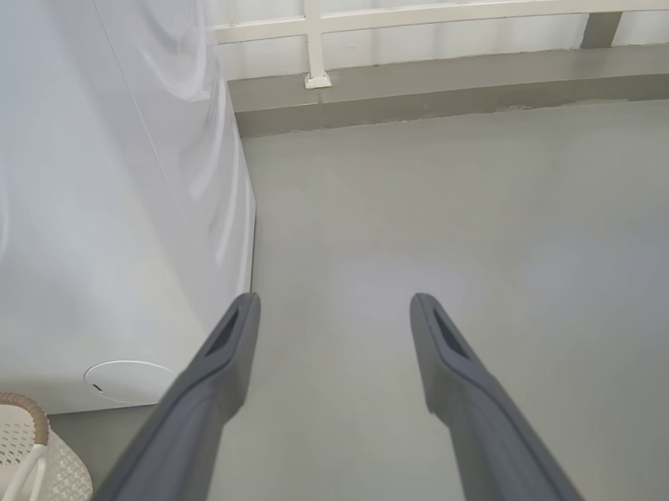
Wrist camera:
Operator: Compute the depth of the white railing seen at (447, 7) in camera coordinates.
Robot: Depth: 86.6 centimeters.
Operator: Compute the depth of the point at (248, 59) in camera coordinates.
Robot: Depth: 95.7 centimeters.
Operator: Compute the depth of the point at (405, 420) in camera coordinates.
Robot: Depth: 44.2 centimeters.
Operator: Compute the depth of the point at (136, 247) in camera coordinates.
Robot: Depth: 27.3 centimeters.
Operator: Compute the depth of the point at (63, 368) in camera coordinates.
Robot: Depth: 37.5 centimeters.
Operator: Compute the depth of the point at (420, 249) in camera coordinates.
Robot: Depth: 64.0 centimeters.
